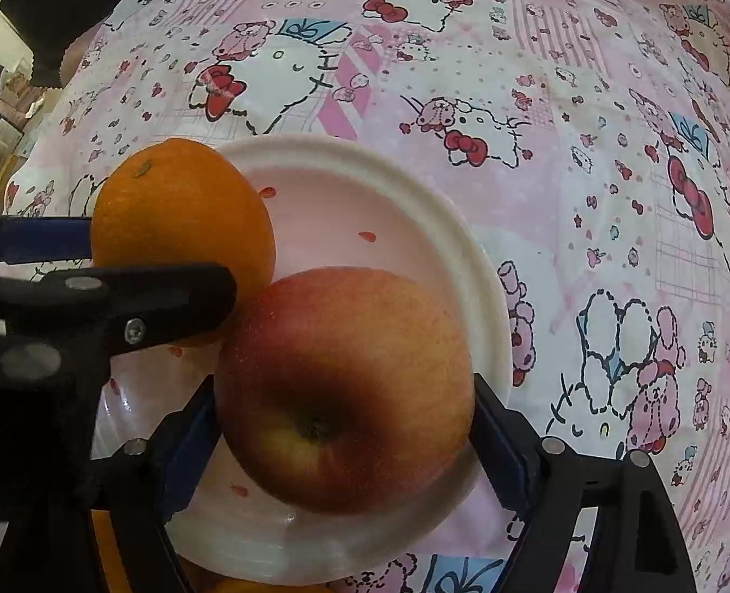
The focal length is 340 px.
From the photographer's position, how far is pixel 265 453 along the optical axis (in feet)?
0.237

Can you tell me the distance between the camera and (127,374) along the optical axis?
135 mm

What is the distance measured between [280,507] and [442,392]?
102 mm

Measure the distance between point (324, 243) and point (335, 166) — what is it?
0.120 feet

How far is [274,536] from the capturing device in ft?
0.364

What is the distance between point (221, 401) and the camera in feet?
0.261

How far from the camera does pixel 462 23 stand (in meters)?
0.192

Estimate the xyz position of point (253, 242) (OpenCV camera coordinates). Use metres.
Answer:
(-0.036, -0.018, 0.105)

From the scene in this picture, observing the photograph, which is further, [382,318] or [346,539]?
[346,539]

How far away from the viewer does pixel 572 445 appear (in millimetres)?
125

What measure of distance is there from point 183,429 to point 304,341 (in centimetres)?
4.3

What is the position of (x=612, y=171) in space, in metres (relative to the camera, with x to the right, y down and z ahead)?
(0.152, -0.074, 0.153)

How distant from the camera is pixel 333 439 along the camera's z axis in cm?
7.0

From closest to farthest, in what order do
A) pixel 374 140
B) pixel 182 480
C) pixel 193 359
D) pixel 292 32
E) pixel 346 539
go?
pixel 182 480 → pixel 346 539 → pixel 193 359 → pixel 374 140 → pixel 292 32

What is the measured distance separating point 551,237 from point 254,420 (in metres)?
0.152

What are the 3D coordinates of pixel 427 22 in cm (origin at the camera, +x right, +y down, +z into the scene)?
(5.3, -21.3, 19.4)

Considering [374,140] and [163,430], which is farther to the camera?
[374,140]

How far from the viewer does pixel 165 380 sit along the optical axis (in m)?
0.139

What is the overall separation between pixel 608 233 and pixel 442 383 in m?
0.148

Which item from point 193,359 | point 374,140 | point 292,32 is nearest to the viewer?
point 193,359

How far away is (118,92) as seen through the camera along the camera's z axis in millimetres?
185

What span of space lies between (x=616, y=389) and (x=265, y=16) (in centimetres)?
36.0

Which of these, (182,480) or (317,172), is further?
(317,172)
